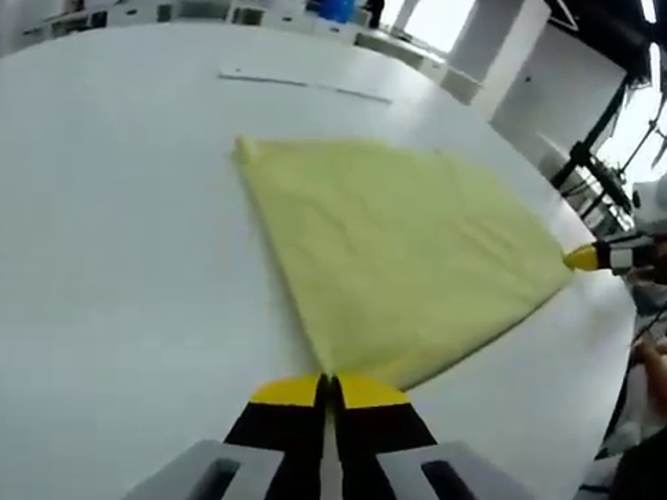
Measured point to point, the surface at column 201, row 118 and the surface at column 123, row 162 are 10 centimetres apart.
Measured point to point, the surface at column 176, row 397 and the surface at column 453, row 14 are 597 centimetres apart.
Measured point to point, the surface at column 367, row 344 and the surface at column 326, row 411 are 4 centimetres apart.
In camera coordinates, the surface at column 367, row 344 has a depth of 14 centimetres.
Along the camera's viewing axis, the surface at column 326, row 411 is 11 centimetres out.
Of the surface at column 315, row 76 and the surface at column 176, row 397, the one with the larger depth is the surface at column 315, row 76.
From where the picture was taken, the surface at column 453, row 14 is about 361 centimetres away.
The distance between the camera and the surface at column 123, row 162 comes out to 17 centimetres.
